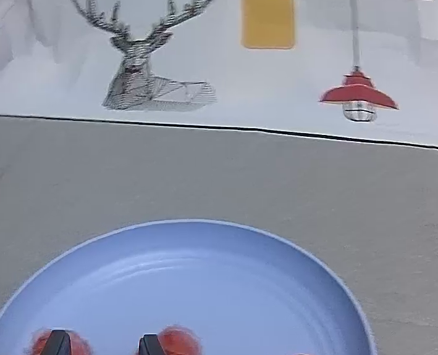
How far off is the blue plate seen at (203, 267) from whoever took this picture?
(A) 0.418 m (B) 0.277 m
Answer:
B
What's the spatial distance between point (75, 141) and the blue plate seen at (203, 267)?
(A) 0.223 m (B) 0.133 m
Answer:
A
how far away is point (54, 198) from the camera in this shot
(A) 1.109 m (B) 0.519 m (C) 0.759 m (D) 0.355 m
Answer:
D
